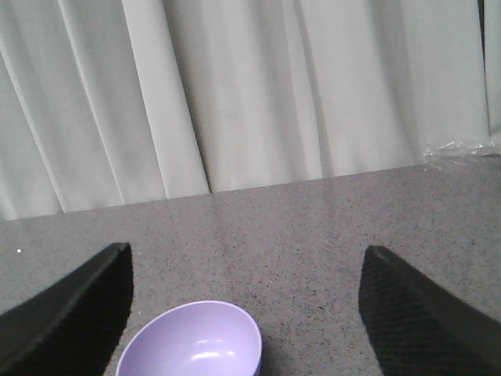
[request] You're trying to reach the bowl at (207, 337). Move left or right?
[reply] left
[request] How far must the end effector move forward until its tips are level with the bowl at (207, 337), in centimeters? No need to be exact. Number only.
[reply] 22
